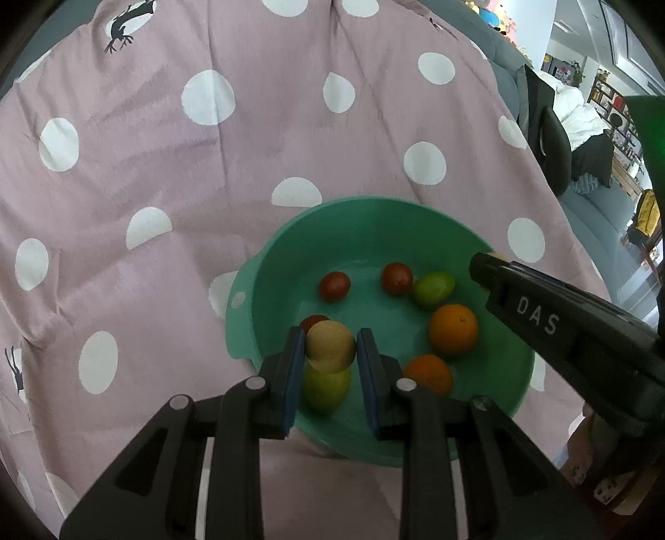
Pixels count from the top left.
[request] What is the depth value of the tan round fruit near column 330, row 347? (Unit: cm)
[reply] 11.4 centimetres.
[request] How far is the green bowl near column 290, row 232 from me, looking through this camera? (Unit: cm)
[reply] 17.7 centimetres.
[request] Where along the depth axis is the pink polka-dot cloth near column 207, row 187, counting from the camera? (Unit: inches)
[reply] 11.0 inches.
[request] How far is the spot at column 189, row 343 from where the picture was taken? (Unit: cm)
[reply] 18.6 centimetres.
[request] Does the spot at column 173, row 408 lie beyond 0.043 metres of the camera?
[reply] Yes.
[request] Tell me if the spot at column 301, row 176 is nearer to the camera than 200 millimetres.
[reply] No.
